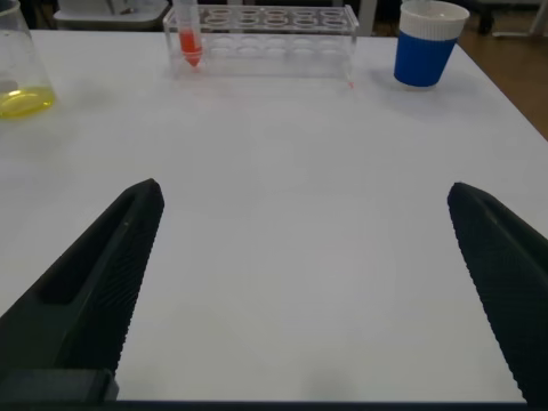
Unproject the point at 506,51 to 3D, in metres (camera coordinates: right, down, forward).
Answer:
(1.585, -1.048, 2.497)

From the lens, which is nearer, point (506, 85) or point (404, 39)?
point (404, 39)

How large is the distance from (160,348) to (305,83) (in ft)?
1.261

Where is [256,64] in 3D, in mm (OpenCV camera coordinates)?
(-25, -195, 515)

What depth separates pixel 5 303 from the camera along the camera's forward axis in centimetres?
25.5

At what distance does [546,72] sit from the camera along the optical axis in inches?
88.98

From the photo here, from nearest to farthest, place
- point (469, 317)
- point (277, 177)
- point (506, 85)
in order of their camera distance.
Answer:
point (469, 317) → point (277, 177) → point (506, 85)

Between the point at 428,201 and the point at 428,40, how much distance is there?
22.5cm

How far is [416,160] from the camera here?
1.249ft

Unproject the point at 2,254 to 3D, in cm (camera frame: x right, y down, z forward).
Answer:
(-21.1, 3.8, 28.7)

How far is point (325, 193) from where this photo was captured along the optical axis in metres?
0.343

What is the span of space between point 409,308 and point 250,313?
0.111m

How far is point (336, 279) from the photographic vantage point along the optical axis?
0.274 metres

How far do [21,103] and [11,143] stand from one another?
5.8 cm

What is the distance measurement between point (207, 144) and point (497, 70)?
250.6cm

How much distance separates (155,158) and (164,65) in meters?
0.224

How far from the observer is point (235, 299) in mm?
261

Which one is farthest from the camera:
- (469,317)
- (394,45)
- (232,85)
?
(394,45)

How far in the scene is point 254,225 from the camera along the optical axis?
31.2 cm

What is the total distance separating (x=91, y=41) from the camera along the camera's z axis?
0.598m

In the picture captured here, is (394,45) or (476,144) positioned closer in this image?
(476,144)

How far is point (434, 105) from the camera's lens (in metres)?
0.461

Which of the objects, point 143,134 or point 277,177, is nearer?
point 277,177
